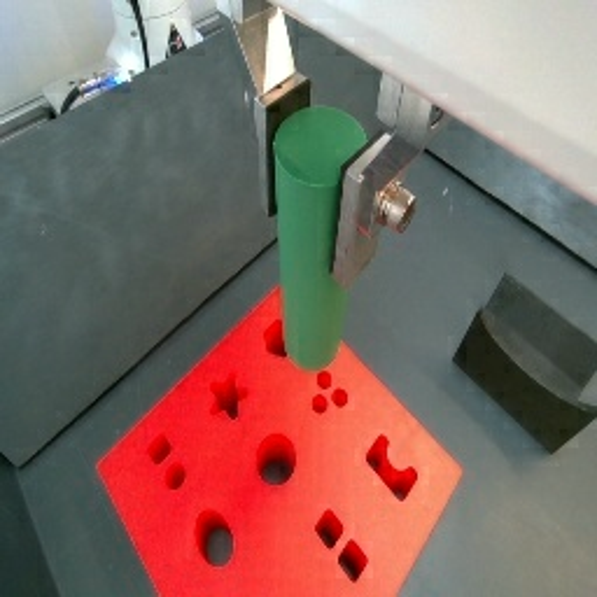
Q: whether point (178, 190) is farther from the viewer than point (260, 113)
A) Yes
B) No
A: A
Q: whether the long green peg near (313, 246) is farther from the viewer than the red block near (183, 402)
A) No
B) Yes
A: A
Q: whether point (343, 295) is farther from the viewer than point (290, 236)
A) No
B) Yes
A: B
